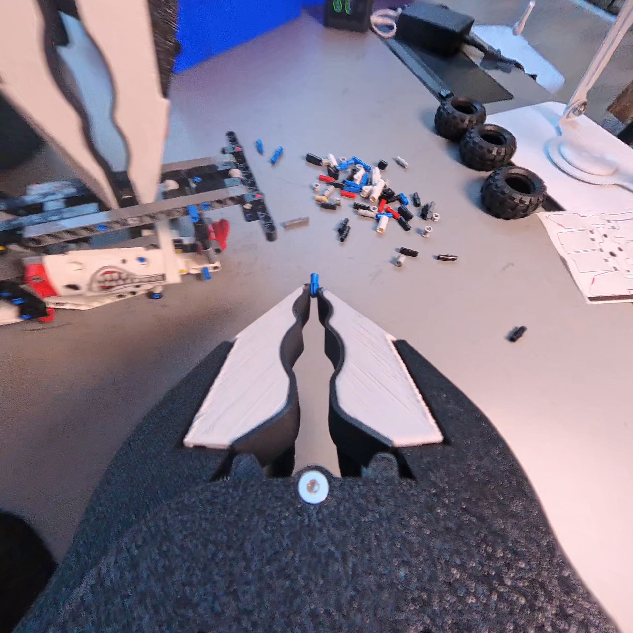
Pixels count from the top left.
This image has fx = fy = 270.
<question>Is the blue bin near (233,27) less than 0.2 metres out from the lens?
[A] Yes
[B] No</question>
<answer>[B]</answer>
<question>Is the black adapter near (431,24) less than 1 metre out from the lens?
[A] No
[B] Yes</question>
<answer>[B]</answer>
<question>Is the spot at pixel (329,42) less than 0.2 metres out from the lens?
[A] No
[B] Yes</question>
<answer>[A]</answer>
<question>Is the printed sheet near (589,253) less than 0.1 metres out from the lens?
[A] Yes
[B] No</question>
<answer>[B]</answer>
